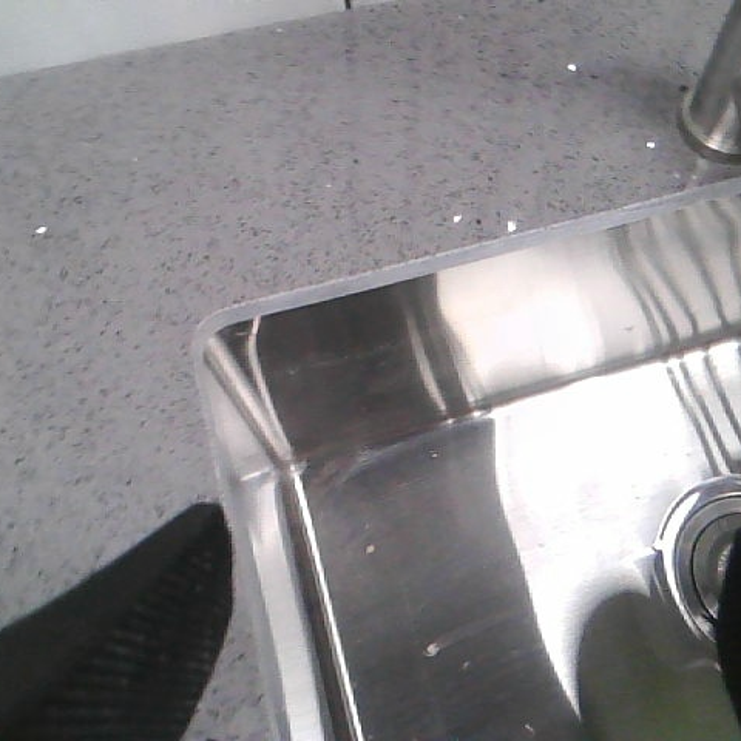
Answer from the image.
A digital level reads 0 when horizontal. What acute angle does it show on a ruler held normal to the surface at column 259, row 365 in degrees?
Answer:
5
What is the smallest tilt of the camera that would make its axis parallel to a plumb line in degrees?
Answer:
25
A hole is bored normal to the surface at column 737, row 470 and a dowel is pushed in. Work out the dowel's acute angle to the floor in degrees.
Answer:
80
